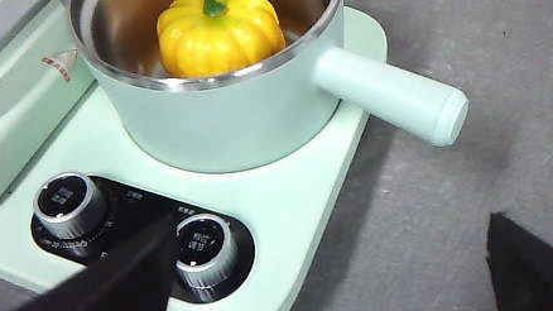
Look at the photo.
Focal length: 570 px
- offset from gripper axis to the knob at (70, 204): 14.2 centimeters to the left and 9.4 centimeters down
